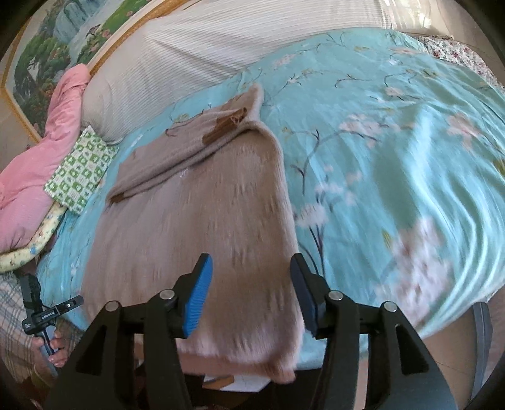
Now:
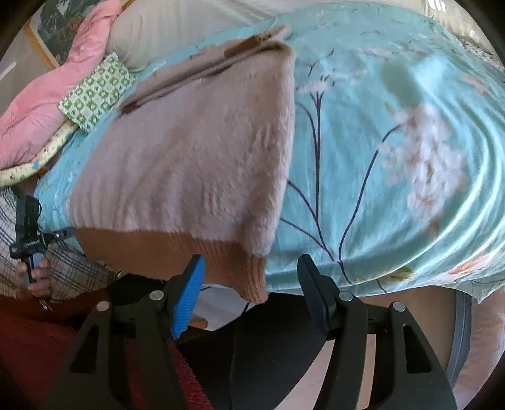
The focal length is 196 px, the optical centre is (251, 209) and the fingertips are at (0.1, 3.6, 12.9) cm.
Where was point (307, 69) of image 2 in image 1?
[299, 179]
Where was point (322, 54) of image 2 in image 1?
[309, 145]
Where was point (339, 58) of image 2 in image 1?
[328, 151]
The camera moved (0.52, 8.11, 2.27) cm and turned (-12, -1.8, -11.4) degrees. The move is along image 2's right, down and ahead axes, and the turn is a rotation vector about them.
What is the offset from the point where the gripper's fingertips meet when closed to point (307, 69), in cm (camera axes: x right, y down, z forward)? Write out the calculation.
Same point in image 1: (299, 179)
Lens distortion: too large to triangulate
Depth by eye ≈ 14.6 cm
Right of the camera ≈ 5.4 cm
Down from the camera ≈ -13.4 cm
Offset = (right, down, depth) − fingertips = (5.4, -13.4, 14.6) − (0.1, 3.6, 12.9) = (5.3, -17.0, 1.7) cm
Between the fingers? no
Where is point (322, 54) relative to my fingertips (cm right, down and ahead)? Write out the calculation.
Same point in image 1: (309, 145)
Lens distortion: too large to triangulate
Depth by eye ≈ 15.8 cm
Right of the camera ≈ 8.1 cm
Down from the camera ≈ -17.6 cm
Offset = (right, down, depth) − fingertips = (8.1, -17.6, 15.8) − (0.1, 3.6, 12.9) = (8.0, -21.2, 2.9) cm
Between the fingers? no
